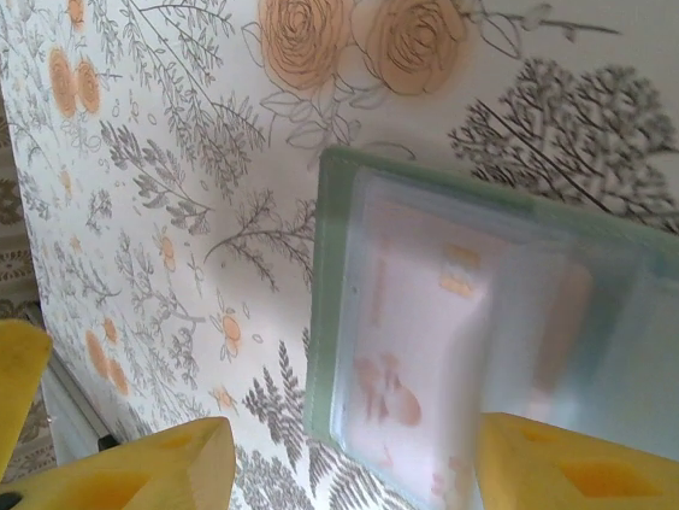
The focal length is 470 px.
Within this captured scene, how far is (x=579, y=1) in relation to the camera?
87 millimetres

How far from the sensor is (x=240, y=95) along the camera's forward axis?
0.166 meters

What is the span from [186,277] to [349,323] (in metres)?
0.120

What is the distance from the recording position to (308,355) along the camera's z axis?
16.3 centimetres

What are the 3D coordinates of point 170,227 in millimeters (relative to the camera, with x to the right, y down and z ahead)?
(-82, -13, 229)

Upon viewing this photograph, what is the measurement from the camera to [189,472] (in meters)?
0.070

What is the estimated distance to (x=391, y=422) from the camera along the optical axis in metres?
0.137

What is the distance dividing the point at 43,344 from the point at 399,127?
0.451ft

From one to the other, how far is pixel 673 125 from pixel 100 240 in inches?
12.14

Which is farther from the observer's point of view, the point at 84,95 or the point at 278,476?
the point at 84,95

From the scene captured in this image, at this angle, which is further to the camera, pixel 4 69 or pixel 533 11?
pixel 4 69

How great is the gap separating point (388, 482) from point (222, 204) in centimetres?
12.0

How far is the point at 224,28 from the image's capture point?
0.163 meters

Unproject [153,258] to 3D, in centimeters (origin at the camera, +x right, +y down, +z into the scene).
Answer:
(-9.9, 0.2, 25.1)

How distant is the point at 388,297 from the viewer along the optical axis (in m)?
0.124

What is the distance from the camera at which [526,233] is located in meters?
0.102

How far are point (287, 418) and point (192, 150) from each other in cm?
11.9

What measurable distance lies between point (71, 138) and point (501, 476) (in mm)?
312

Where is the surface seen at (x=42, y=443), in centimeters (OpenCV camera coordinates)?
(-38.2, 24.2, 60.6)

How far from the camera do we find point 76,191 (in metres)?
0.313

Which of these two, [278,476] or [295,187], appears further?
[278,476]

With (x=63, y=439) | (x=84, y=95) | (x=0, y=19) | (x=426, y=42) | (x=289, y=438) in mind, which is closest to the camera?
(x=426, y=42)

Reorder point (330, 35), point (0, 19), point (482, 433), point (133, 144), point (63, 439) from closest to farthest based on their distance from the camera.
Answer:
point (482, 433) → point (330, 35) → point (133, 144) → point (0, 19) → point (63, 439)
